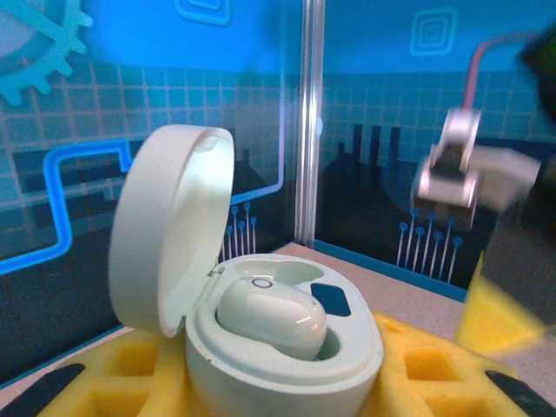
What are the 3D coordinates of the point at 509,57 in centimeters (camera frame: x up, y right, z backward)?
(24.4, 37.7, -54.4)

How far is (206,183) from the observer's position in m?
0.088

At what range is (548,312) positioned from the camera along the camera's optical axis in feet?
0.498

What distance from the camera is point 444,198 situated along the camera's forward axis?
0.227m

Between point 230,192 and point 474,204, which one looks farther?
point 474,204

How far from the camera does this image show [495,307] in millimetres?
162

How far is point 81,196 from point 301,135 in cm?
50.1

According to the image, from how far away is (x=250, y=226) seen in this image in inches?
30.19

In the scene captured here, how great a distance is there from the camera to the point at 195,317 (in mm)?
64

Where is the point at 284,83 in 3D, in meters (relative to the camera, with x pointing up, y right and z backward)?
(0.274, 0.015, -0.746)

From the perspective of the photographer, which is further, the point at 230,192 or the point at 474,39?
the point at 474,39

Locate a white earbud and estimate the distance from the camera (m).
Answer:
(274, 317), 0.059 m

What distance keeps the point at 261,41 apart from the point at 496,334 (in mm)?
658

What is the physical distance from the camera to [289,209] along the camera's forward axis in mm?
860

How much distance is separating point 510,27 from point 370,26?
0.245 meters

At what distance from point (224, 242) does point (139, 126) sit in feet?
0.972

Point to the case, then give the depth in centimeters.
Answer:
(278, 375), 5.1 centimeters

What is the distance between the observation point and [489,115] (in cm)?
58.0
